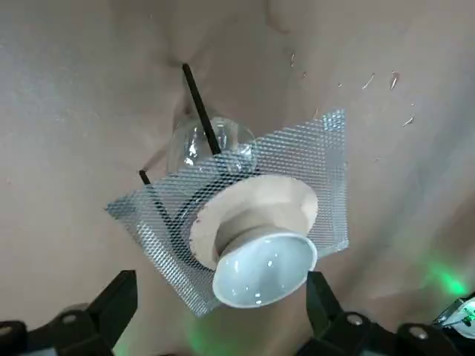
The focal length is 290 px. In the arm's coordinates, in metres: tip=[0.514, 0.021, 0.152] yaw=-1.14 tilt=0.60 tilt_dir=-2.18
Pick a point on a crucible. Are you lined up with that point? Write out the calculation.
Crucible: at (260, 271)
Spot straight below the gripper: (221, 270)
Error right in the image ≈ 0.023 m
Error up in the image ≈ -0.012 m
Image right, in the arm's axes = (cos(yaw), sin(yaw)) = (cos(-1.14), sin(-1.14)) = (0.418, -0.909)
Image up, in the arm's axes = (-sin(yaw), cos(yaw)) = (0.909, 0.418)
Move = error right × image right + error up × image up = 0.023 × (0.418, -0.909) + (-0.012) × (0.909, 0.418) = (-0.001, -0.026) m
Goal = tip + move = (0.514, 0.021) + (-0.001, -0.026) = (0.513, -0.005) m
Distance to move = √((-0.001)² + (-0.026)²) = 0.026 m
Lined up (within 0.02 m)? 0.026 ≥ 0.02, so no
